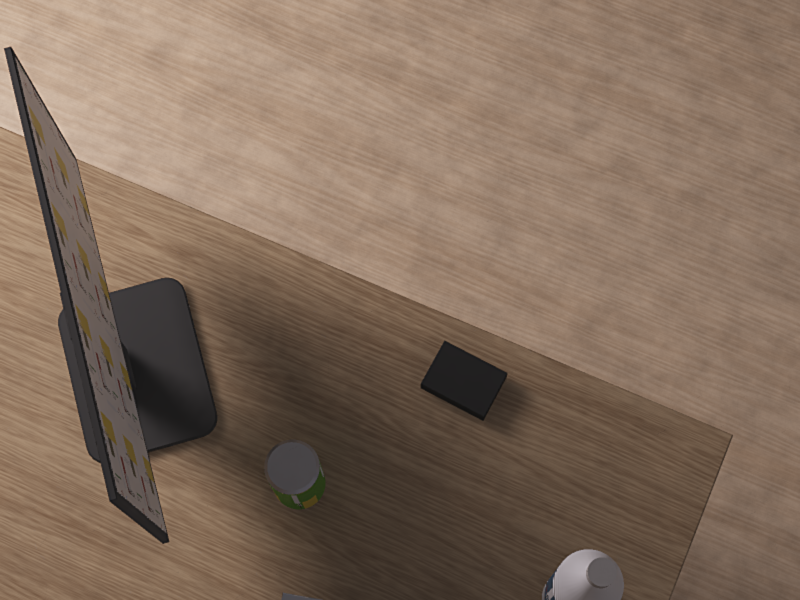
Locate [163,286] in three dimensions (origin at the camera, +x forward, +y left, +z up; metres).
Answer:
(1.915, 0.310, 0.018)

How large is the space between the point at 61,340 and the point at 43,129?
0.385 meters

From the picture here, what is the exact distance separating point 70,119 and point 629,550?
1.400m

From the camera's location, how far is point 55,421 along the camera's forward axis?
1874mm

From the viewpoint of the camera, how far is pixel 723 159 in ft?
8.691

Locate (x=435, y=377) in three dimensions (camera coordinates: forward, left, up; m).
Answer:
(1.859, -0.045, -0.098)

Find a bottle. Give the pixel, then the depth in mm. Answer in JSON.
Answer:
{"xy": [585, 578], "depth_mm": 1540}

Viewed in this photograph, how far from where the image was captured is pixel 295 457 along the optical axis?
173.3 cm

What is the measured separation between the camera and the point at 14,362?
6.225ft

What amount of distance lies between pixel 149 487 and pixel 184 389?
0.243 meters

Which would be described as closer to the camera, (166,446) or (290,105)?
(166,446)

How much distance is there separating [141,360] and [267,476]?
27.0cm

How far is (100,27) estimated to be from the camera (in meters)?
2.741

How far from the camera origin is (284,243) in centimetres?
261.2

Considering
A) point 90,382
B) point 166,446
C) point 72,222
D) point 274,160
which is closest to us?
point 90,382

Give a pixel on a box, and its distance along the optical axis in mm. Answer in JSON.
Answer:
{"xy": [463, 380], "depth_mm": 1857}

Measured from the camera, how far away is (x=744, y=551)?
8.017 feet

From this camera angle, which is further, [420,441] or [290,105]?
[290,105]

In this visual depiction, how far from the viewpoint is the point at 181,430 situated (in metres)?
1.858
